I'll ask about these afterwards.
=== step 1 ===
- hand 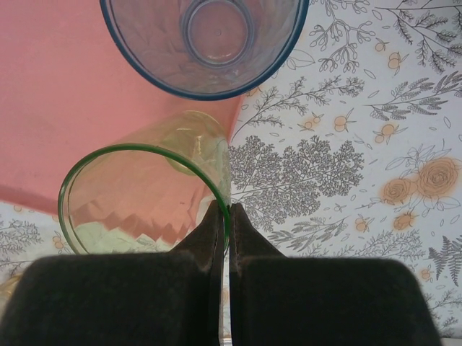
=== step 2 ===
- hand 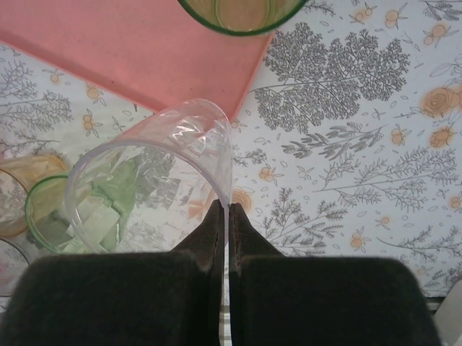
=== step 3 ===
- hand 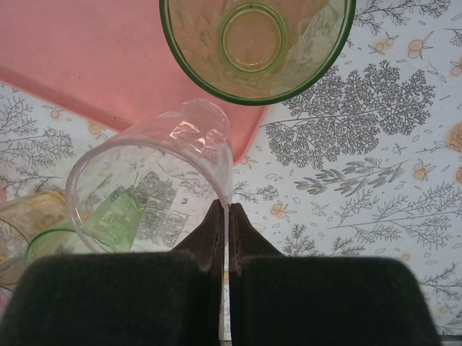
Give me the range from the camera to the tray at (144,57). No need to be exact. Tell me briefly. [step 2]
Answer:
Depth: 0.29 m.
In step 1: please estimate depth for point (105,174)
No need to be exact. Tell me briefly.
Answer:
0.16 m, roughly.
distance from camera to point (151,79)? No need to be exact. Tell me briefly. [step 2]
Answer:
That's 0.29 m.
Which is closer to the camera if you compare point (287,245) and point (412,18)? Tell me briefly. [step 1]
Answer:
I'd say point (412,18).
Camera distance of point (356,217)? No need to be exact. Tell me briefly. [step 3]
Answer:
The camera is 0.30 m from point (356,217).
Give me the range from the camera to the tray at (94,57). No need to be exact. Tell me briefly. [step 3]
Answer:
0.26 m.
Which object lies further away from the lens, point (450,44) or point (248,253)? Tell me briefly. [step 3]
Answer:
Point (450,44), by depth.
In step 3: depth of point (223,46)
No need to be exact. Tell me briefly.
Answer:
Its depth is about 0.25 m.
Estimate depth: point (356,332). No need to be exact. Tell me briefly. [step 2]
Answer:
Looks like 0.03 m.
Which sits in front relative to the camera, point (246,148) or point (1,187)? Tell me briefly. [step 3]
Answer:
Point (246,148) is nearer.
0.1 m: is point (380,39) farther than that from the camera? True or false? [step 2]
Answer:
true
